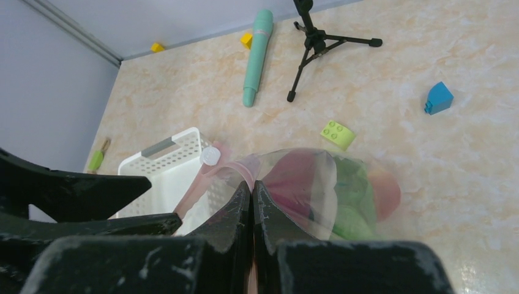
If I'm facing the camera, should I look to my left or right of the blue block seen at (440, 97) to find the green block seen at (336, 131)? right
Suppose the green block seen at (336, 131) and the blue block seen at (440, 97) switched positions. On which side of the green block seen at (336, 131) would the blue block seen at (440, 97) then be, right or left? left
